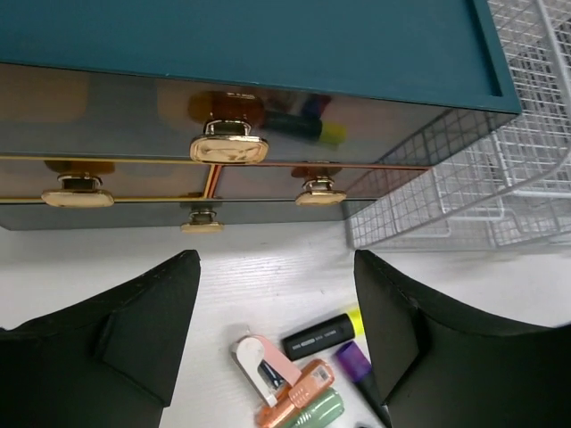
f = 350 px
How far back from the lens is the spot at (303, 144) in m? Reply in plain English.

Estimated at 0.21 m.

How far does the spot at (35, 375) lie from the point of view of this shot in m? Reply in plain English.

About 0.05 m from the camera.

Compute the depth of the spot at (228, 330) in camera coordinates. Give it in m. Reply in plain English.

0.34 m from the camera.

The spot at (31, 71) and the spot at (147, 310): which is further from the camera? Reply in plain English.

The spot at (31, 71) lies farther out.

